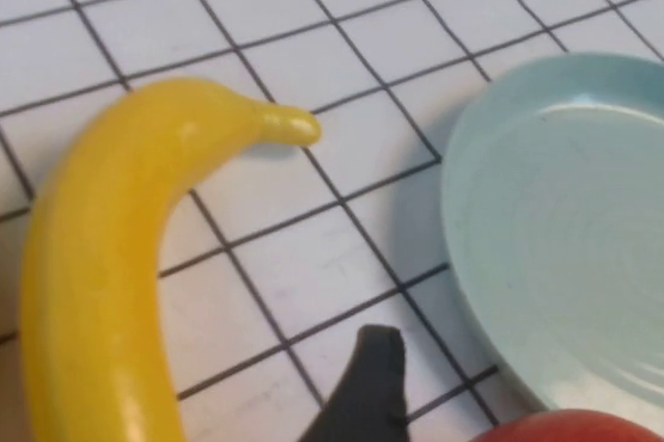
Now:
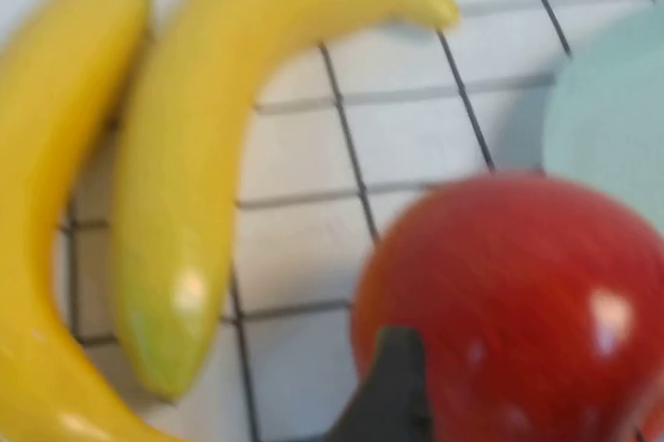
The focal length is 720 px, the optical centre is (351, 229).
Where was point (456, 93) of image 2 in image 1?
[336, 204]
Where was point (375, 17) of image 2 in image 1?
[241, 150]
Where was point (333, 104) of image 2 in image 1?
[221, 250]
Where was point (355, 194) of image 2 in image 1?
[279, 348]
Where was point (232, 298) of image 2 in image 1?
out of view
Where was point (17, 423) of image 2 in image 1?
out of view
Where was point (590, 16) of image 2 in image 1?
[430, 96]
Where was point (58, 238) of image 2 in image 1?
out of view
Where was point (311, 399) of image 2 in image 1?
out of view
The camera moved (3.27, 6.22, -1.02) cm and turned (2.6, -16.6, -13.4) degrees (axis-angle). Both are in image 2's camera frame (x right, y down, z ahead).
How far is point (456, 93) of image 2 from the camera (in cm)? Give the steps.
Match in image 1: (336, 204)
Lens distortion: small
Without the rotation = (336, 204) rotated by (-2.6, 16.6, 13.4) degrees = (550, 258)
Disparity in y = 258 − 93 = 165 px
Pixels from centre = 258 − 229 = 29 px
Depth = (focal length × move down − pixels from centre × move ahead) / disparity = (720 × 6.22 − 29 × (-1.02)) / 165 = (4478.4 − (-29.58)) / 165 = 4507.98 / 165 = 27.3 cm
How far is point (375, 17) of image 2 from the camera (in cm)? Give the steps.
Match in image 1: (241, 150)
Lens distortion: small
Without the rotation = (241, 150) rotated by (-2.6, 16.6, 13.4) degrees = (467, 184)
Disparity in y = 184 − 17 = 167 px
Pixels from centre = 184 − 229 = -45 px
Depth = (focal length × move down − pixels from centre × move ahead) / disparity = (720 × 6.22 − (-45) × (-1.02)) / 167 = (4478.4 − 45.9) / 167 = 4432.5 / 167 = 26.5 cm
